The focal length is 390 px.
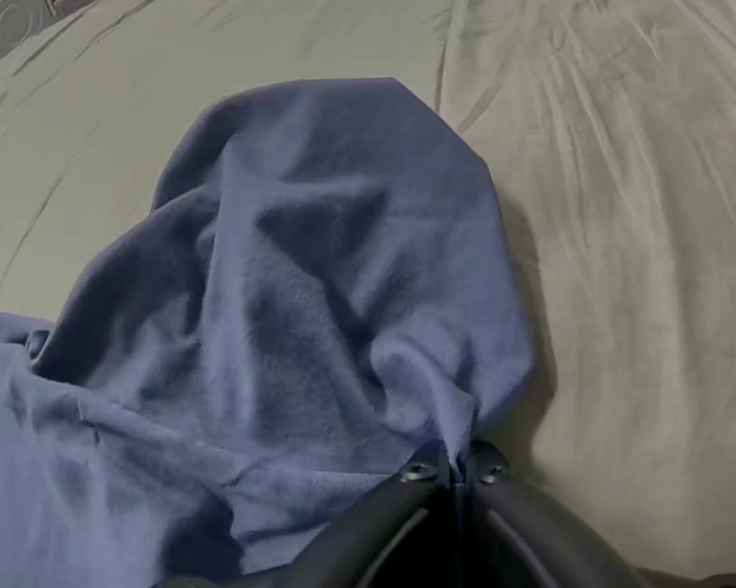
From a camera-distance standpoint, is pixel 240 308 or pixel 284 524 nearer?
pixel 284 524

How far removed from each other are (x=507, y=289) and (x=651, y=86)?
20.1cm

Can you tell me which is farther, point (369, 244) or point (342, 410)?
point (369, 244)

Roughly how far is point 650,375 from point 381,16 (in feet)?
0.99

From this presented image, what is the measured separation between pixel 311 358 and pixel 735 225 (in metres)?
0.20

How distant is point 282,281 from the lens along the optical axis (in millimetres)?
129

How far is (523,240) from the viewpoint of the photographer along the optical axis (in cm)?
14.2

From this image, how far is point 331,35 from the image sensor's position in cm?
24.6

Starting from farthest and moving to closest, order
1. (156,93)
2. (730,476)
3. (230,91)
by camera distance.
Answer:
(156,93), (230,91), (730,476)

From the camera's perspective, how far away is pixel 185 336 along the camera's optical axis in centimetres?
14.0

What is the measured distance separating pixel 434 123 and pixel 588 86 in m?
0.13

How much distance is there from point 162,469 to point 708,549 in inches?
7.26

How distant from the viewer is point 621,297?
0.12 metres

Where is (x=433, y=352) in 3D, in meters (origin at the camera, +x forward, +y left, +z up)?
(0.118, -0.020, -0.018)

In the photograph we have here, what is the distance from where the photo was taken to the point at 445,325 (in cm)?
12.2

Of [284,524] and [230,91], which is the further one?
[230,91]

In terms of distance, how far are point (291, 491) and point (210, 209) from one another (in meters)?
0.11

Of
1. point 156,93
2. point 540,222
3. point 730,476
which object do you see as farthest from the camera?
point 156,93

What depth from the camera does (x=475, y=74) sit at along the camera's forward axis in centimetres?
20.0

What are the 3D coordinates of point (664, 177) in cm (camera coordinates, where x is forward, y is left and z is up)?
(14.7, -14.3, 5.8)

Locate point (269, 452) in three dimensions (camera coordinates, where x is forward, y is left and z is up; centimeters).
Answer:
(11.4, 3.2, -4.8)

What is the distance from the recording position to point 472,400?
0.348 ft

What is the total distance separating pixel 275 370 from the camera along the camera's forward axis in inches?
4.75
